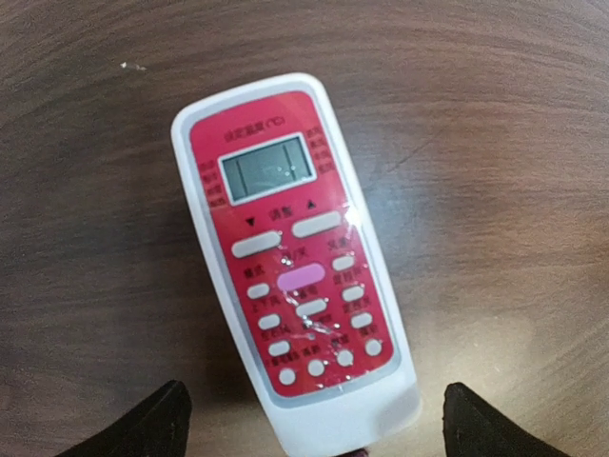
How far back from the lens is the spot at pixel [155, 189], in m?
0.109 m
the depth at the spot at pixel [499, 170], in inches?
4.7 in
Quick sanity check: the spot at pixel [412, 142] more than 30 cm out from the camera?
No
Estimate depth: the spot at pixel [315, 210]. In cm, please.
9.6 cm
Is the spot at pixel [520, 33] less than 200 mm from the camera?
Yes
